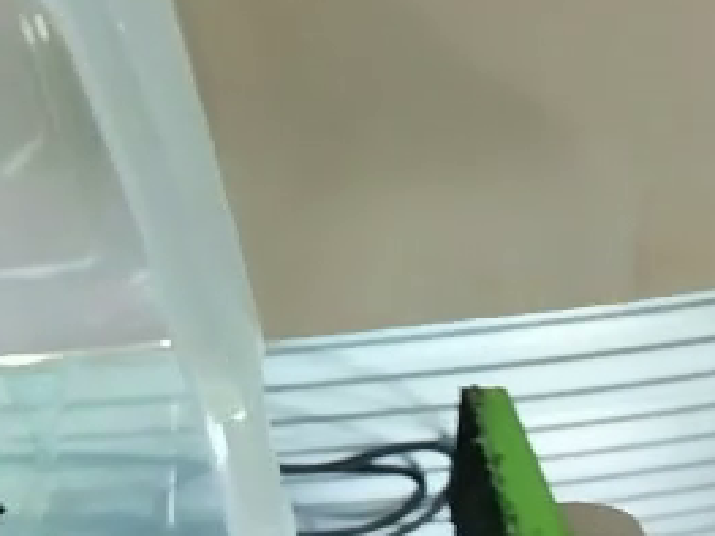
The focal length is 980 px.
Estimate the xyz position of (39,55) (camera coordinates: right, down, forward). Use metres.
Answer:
(-0.065, -0.044, 0.192)

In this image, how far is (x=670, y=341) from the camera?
50.6cm

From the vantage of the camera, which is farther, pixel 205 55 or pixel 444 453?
pixel 444 453

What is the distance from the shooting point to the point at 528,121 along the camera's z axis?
0.212 metres

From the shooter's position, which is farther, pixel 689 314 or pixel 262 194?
pixel 689 314

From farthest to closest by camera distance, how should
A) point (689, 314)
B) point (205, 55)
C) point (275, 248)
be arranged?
point (689, 314) → point (275, 248) → point (205, 55)

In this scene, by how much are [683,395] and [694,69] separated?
0.372 meters

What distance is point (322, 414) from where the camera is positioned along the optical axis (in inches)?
20.87

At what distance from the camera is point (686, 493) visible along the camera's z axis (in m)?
0.616

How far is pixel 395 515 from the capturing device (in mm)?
602

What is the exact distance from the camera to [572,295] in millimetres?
253

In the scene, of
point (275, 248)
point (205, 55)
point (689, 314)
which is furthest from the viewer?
point (689, 314)

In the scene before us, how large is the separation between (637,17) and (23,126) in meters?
0.133

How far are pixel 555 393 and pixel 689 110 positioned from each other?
0.335 m

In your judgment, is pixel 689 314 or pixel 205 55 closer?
pixel 205 55

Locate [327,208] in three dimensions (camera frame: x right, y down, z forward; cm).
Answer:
(-0.7, -1.4, 22.8)

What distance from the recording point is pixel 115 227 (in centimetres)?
22.7

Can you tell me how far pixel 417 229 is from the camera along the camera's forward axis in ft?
0.768

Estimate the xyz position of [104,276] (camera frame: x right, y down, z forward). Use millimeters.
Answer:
(-62, 2, 239)

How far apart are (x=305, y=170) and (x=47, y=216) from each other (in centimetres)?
6.2

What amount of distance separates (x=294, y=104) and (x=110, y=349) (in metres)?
0.091

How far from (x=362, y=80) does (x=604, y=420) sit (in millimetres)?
397

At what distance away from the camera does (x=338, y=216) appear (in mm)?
229
